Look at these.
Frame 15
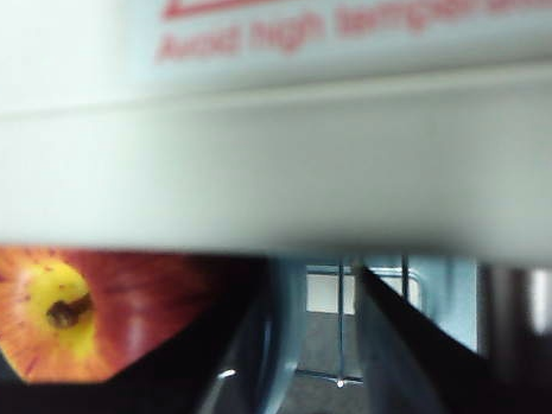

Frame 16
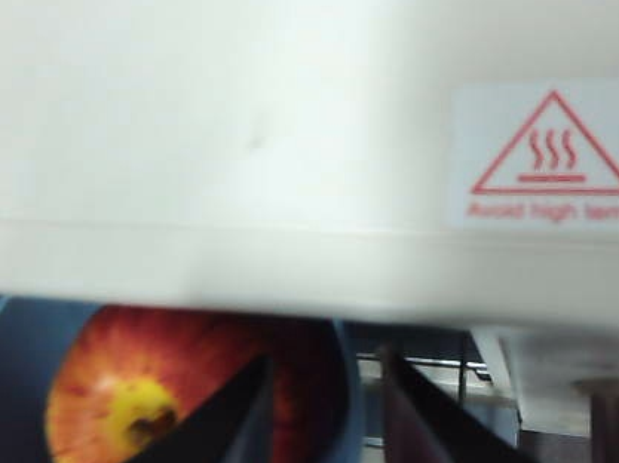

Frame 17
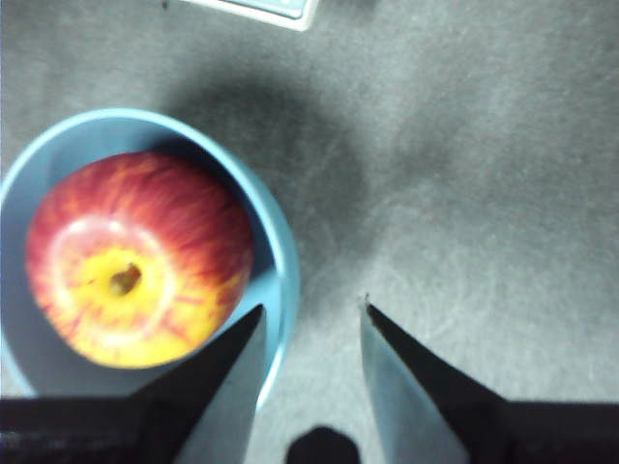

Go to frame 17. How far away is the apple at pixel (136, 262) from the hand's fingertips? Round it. That's about 6 cm.
